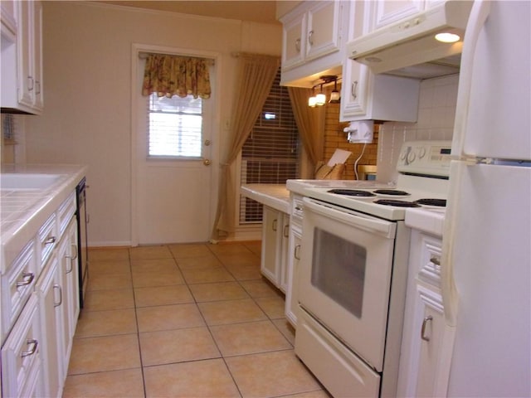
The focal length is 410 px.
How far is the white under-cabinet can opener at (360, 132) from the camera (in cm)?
237.3
